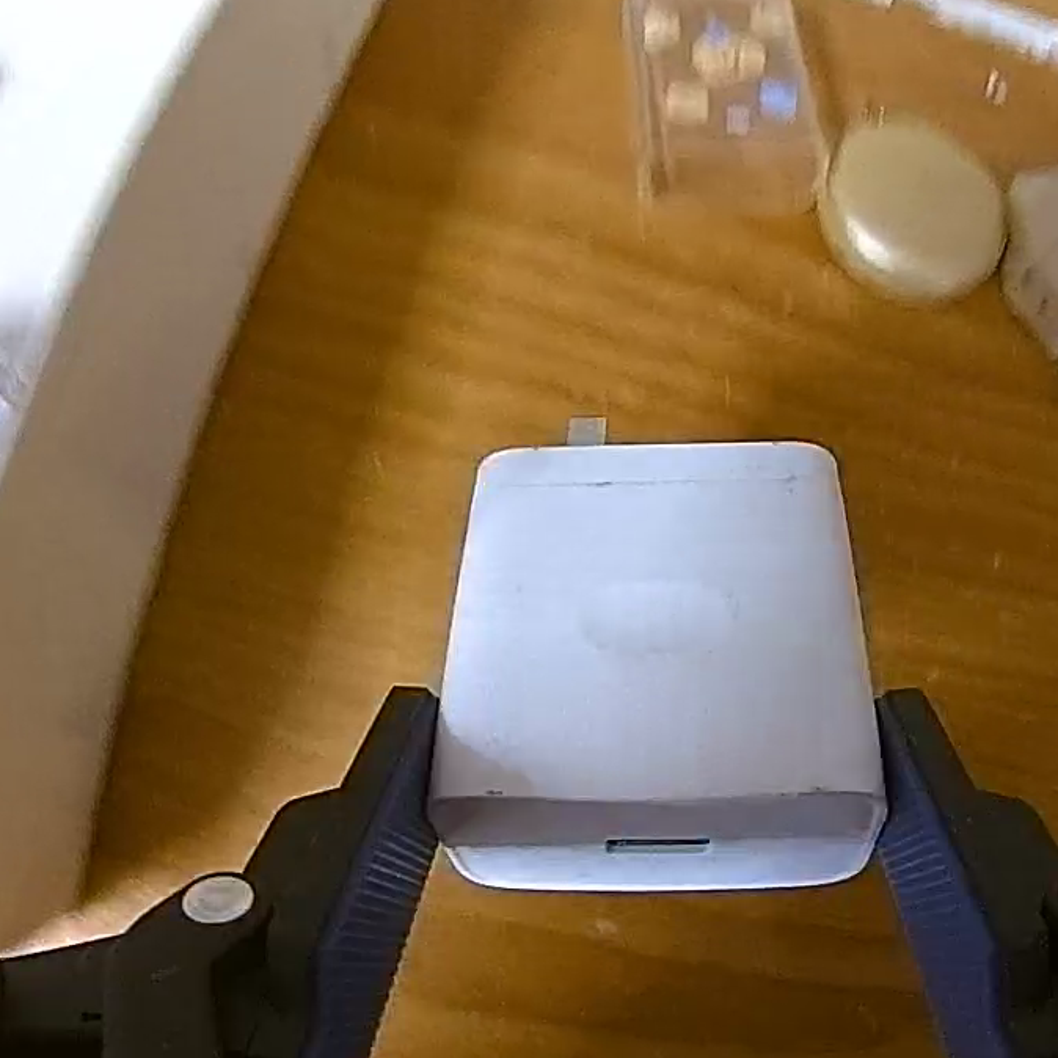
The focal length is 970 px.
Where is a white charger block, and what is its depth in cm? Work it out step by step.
Position in the image: (660, 686)
Edge pixels: (444, 671), (866, 664)
Apparent size = √((866 − 444)² + (671 − 664)²) = 422 px
Physical size ≈ 4.8 cm
Depth = focal length × physical size / apparent size = 970 × 4.8 / 422 = 11.0 cm
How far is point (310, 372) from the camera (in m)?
0.231
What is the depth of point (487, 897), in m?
0.204
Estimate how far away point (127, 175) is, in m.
0.148
